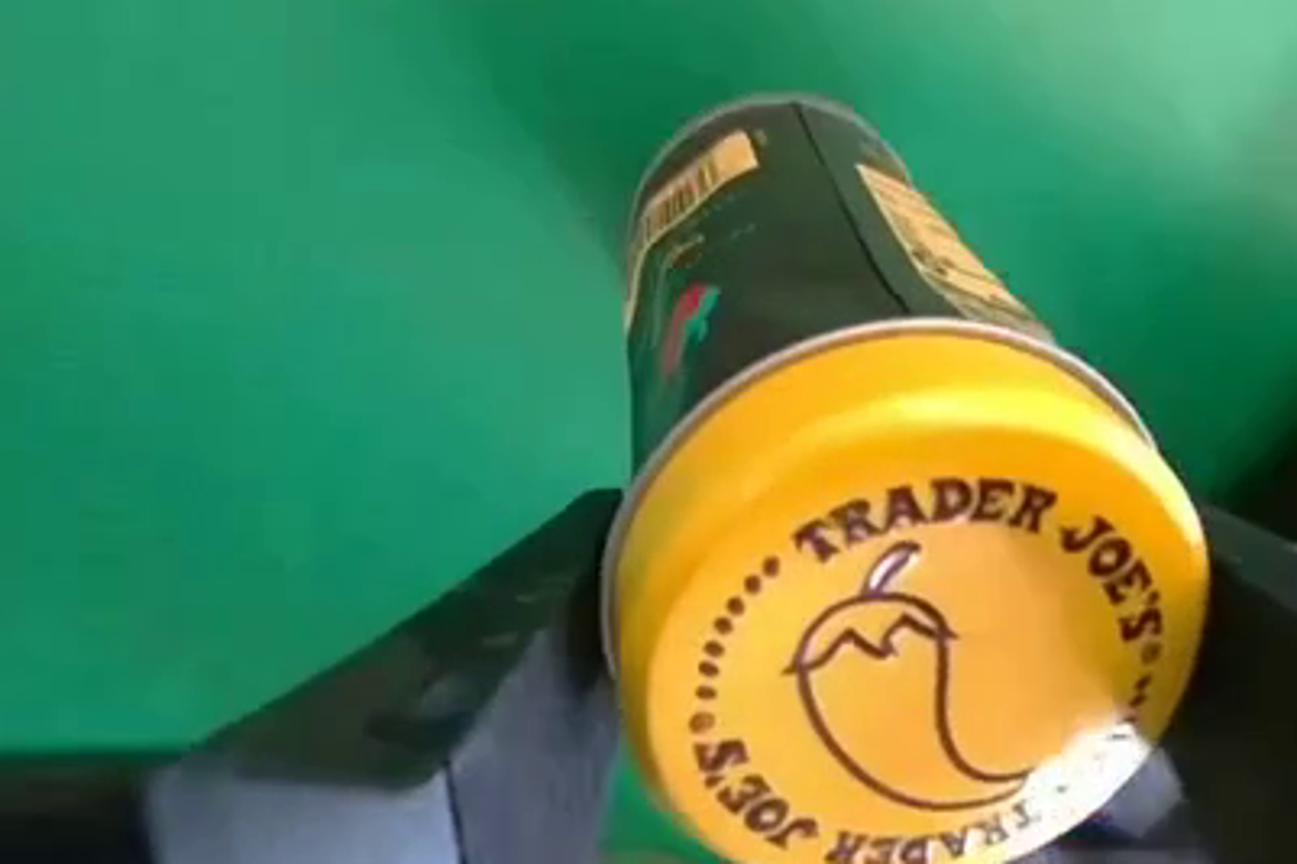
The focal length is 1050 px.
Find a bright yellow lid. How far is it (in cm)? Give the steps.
Location: (907, 603)
Edges: (631, 741), (1170, 472)
Apparent size = sqrt((1170 - 631)^2 + (741 - 472)^2) = 602 px
Actual size ≈ 4.4 cm
Distance from the camera = focal length * actual size / apparent size = 1050 * 4.4 / 602 = 7.7 cm
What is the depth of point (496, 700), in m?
0.06
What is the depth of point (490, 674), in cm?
6.6
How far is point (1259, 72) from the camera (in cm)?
18.6
